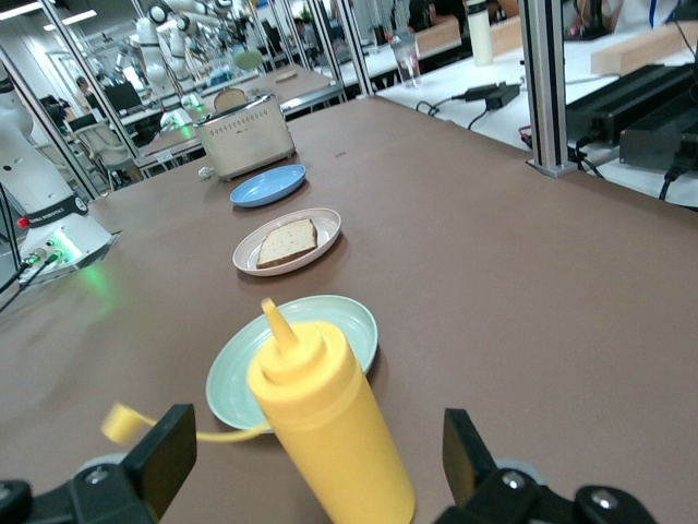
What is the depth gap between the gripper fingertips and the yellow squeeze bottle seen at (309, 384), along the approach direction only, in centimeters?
4.4
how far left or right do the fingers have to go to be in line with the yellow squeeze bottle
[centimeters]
1.0 left
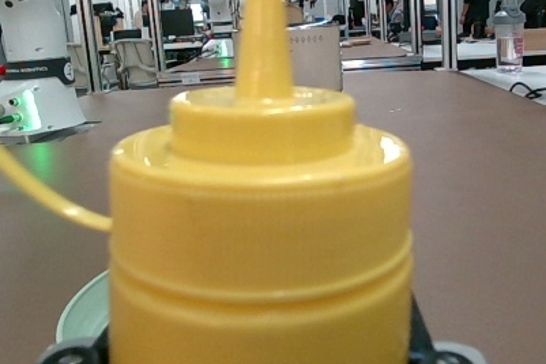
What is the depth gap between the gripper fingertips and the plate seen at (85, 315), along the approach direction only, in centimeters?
15.3
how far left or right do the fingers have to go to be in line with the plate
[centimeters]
12.9 left
